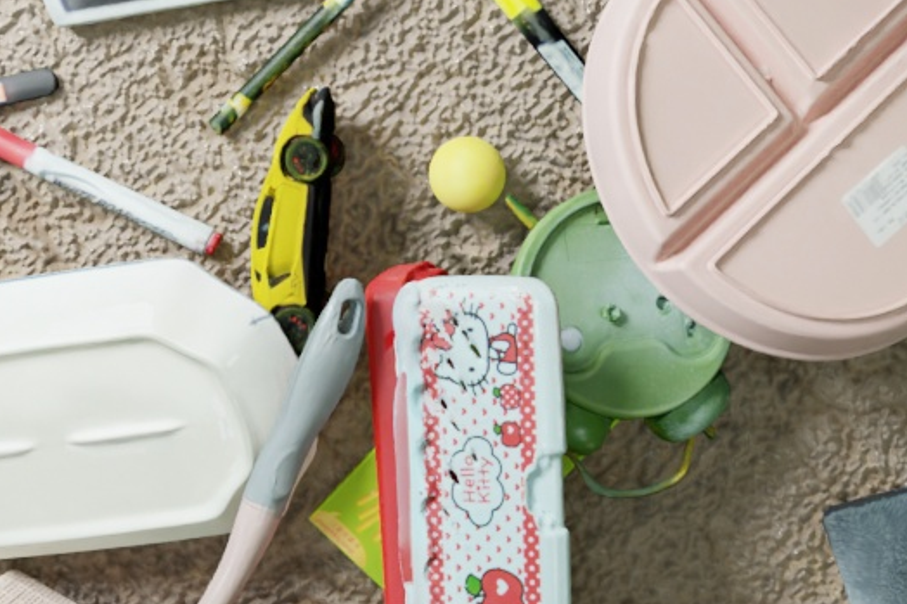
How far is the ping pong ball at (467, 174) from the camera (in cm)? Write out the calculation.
Opposite edges: (427, 174), (506, 174)
Real size ≈ 4.1 cm
Size in the image = 506 - 427 = 79 px
Focal length ≈ 1590 px
Distance from the camera = focal length * real size / size in the image = 1590 * 4.1 / 79 = 82.5 cm
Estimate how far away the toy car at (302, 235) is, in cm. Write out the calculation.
Opposite edges: (325, 86), (294, 349)
Real size ≈ 13.8 cm
Size in the image = sqrt((325 - 294)^2 + (349 - 86)^2) = 265 px
Distance from the camera = focal length * real size / size in the image = 1590 * 13.8 / 265 = 82.8 cm
